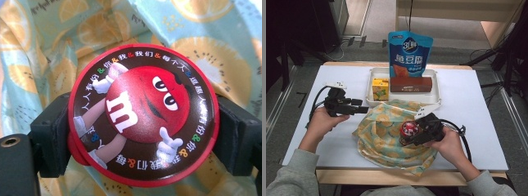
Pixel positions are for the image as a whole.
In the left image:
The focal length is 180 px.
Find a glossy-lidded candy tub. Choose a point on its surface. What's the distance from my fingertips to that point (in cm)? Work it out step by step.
Where the fingertips would meet: at (142, 107), depth ≈ 11.2 cm
Glossy-lidded candy tub: at (143, 113), depth ≈ 7.7 cm
Forward = object depth − fingertip depth = 7.7 − 11.2 = -3.5 cm
Right of the fingertips ≈ -0.2 cm
Down from the fingertips ≈ 0.0 cm
Distance = √(forward² + right² + down²) = √((-3.5)² + (-0.2)² + 0.0²) = 3.5 cm
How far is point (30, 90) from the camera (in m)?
0.120
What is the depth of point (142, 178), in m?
0.070
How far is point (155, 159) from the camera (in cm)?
7.2
